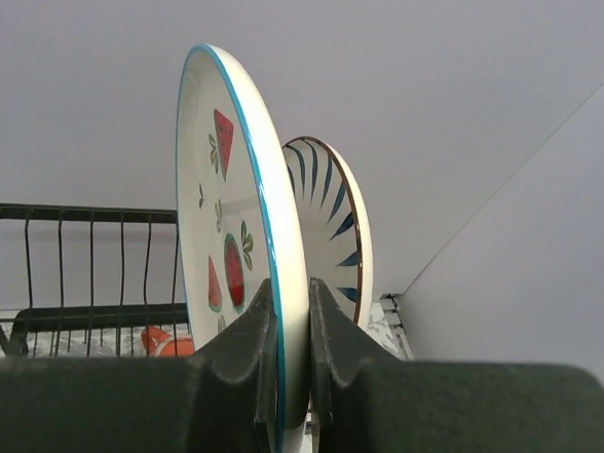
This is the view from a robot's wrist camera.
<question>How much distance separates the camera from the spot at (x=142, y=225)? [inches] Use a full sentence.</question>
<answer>From the viewpoint of this photo, the spot at (x=142, y=225) is 17.8 inches away.</answer>
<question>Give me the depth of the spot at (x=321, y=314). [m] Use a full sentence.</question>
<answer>The range from the camera to the spot at (x=321, y=314) is 0.105 metres.</answer>
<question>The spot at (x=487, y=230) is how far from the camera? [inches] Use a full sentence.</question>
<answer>The depth of the spot at (x=487, y=230) is 22.5 inches.</answer>
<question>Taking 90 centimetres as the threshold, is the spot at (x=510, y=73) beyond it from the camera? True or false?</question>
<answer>false</answer>
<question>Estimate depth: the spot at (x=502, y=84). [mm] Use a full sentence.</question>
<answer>The spot at (x=502, y=84) has a depth from the camera of 421 millimetres.</answer>
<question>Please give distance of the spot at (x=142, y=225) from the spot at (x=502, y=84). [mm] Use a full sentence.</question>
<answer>The spot at (x=142, y=225) and the spot at (x=502, y=84) are 416 millimetres apart.</answer>
